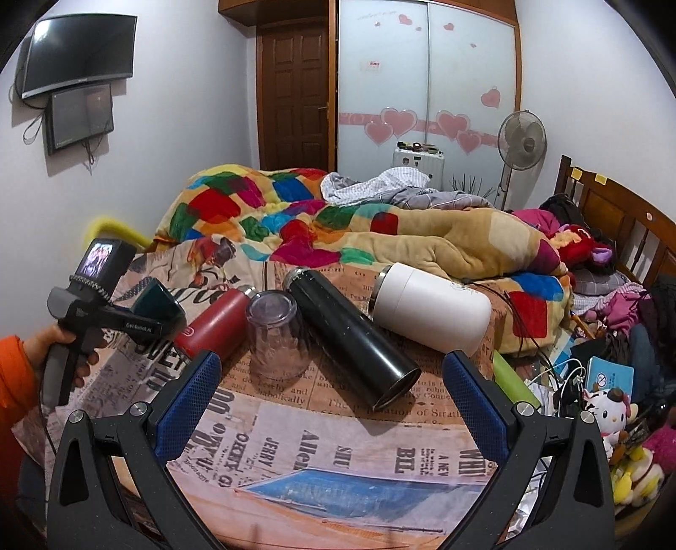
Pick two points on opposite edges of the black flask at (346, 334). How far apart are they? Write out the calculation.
Physical span ≈ 5.8 cm
Opposite edges: (327, 354), (366, 315)
Span in pixels = sqrt((366 - 327)^2 + (354 - 315)^2) = 55 px
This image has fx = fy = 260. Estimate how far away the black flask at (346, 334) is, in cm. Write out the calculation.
Distance from the camera = focal length * physical span / span in pixels = 260 * 5.8 / 55 = 27.4 cm
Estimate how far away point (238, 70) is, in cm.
189.8
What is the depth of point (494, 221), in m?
0.563
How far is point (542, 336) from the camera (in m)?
0.443
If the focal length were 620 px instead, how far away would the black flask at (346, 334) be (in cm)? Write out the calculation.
Distance from the camera = focal length * physical span / span in pixels = 620 * 5.8 / 55 = 65.4 cm
